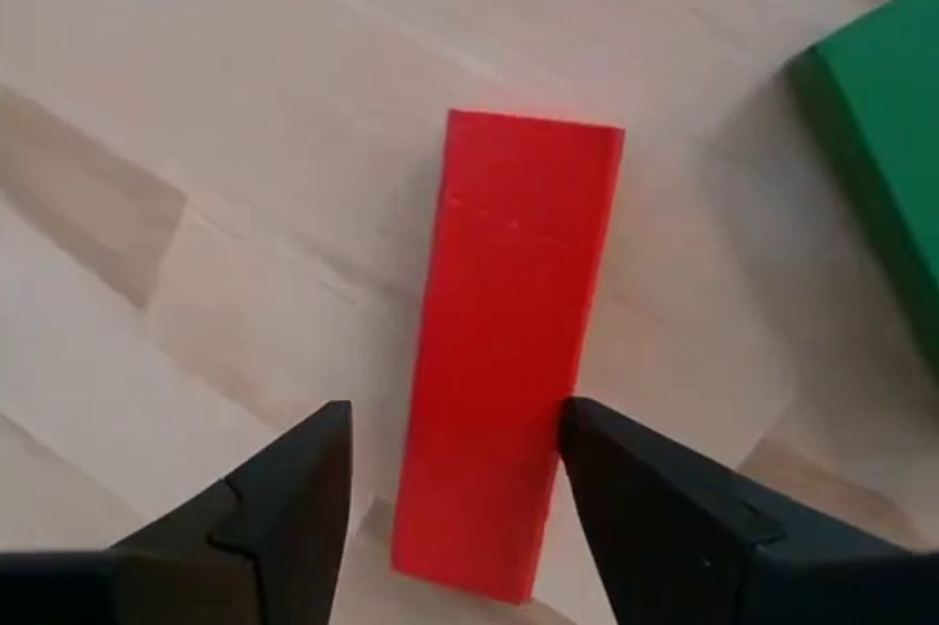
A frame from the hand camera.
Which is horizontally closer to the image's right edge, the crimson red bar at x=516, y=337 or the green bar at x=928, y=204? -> the green bar
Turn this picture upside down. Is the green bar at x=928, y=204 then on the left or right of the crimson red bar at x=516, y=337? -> left
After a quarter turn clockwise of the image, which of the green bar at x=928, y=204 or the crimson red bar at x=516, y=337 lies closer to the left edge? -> the crimson red bar
